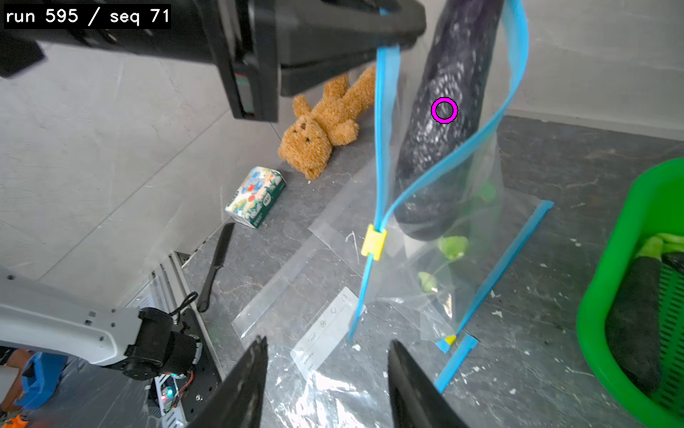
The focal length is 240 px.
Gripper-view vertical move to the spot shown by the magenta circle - Up
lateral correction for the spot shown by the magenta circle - Right
